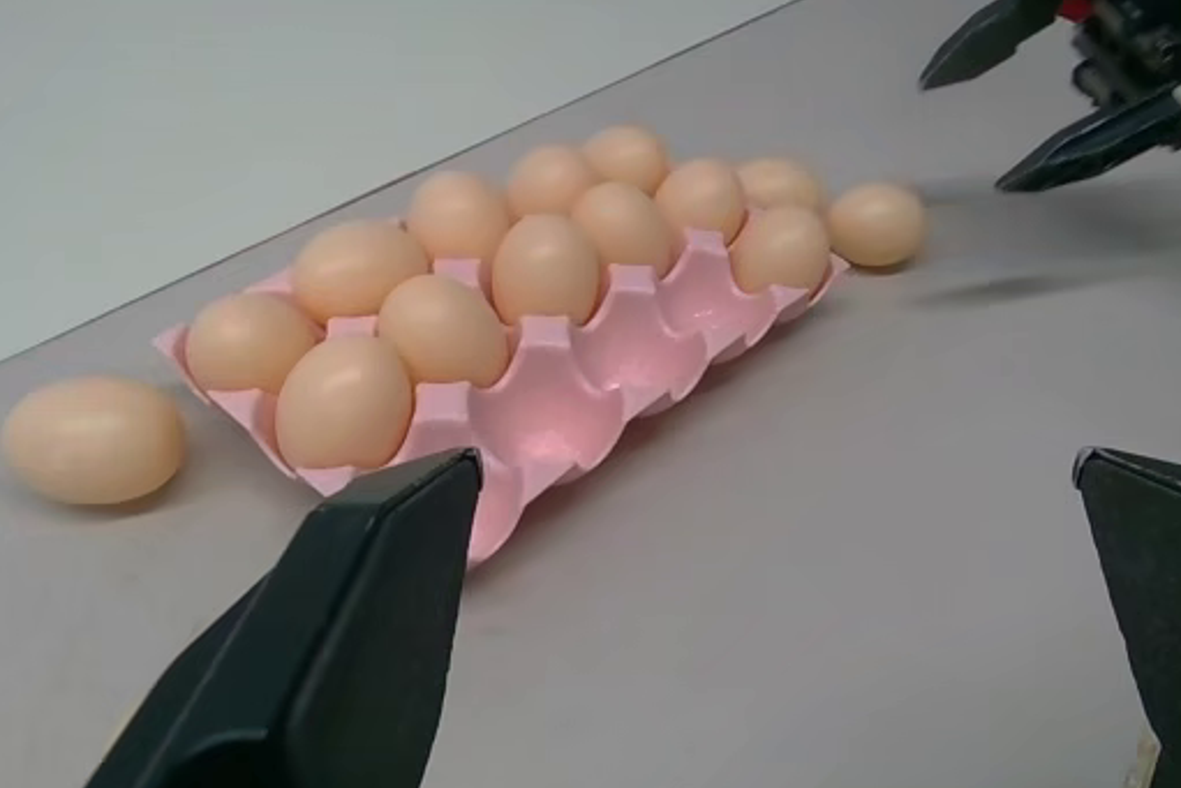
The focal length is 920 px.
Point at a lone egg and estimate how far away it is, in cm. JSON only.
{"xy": [93, 442], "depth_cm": 25.5}
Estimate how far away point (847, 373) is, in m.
0.37
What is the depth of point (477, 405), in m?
0.28
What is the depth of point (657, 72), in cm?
55.0
